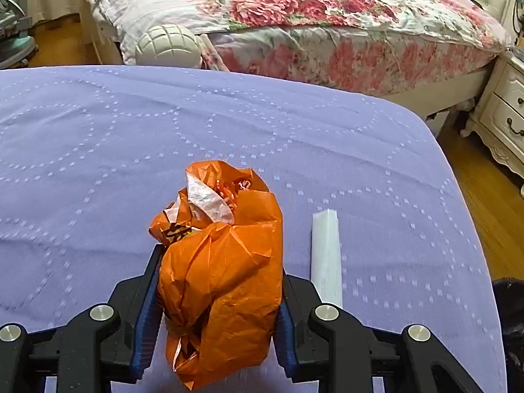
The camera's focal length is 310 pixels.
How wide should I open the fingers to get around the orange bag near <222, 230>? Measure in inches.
1.5 inches
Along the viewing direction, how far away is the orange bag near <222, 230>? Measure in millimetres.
95 millimetres
